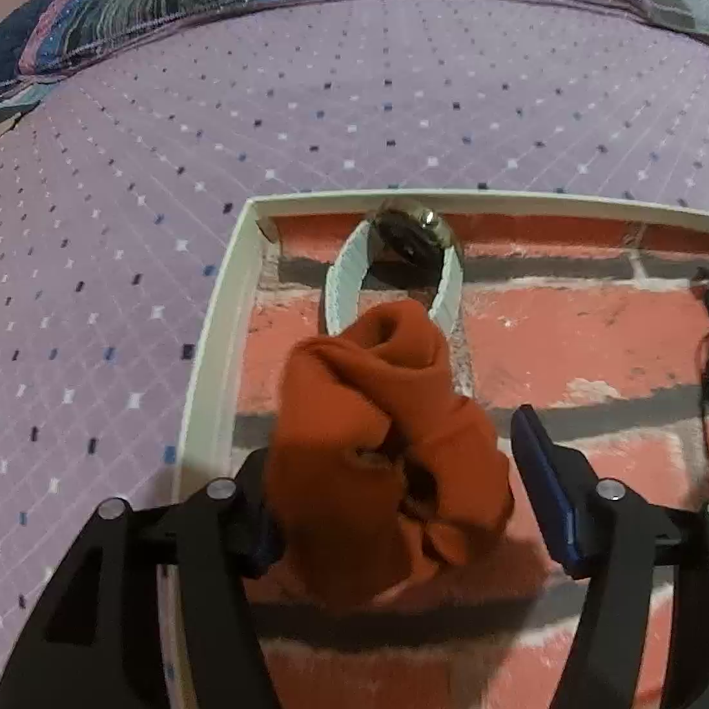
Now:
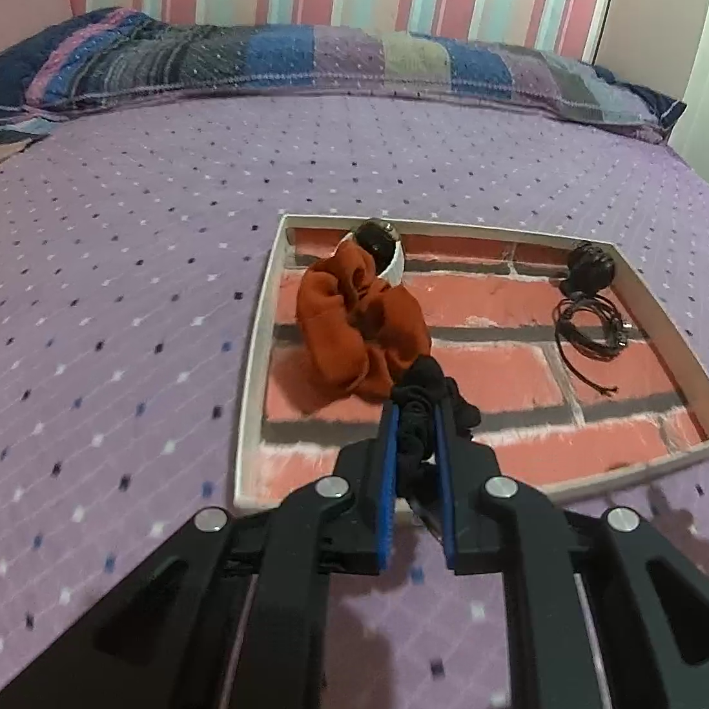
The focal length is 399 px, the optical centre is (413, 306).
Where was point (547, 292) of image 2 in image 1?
[689, 313]
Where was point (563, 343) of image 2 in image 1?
out of view
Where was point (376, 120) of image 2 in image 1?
[422, 21]
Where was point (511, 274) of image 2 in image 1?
[637, 278]
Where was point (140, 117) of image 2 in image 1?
[135, 58]
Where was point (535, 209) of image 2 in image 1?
[654, 150]
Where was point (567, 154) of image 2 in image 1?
[669, 67]
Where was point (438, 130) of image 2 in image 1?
[506, 31]
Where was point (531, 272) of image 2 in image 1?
[664, 272]
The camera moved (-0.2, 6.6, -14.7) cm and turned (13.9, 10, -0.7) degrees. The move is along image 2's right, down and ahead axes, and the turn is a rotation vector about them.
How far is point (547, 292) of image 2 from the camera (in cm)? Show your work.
In image 1: (689, 313)
Lens distortion: too large to triangulate
Depth by eye ≈ 35.0 cm
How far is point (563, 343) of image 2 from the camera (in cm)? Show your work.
In image 1: out of view, so can't triangulate
Depth by eye ≈ 30.3 cm
